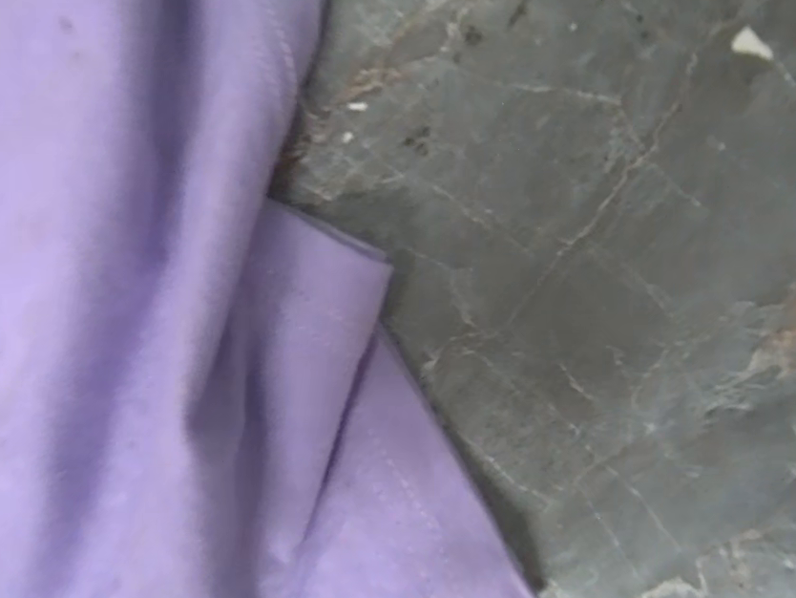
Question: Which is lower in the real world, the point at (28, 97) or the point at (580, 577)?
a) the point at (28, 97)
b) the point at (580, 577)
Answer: b

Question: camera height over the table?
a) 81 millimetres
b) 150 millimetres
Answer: b

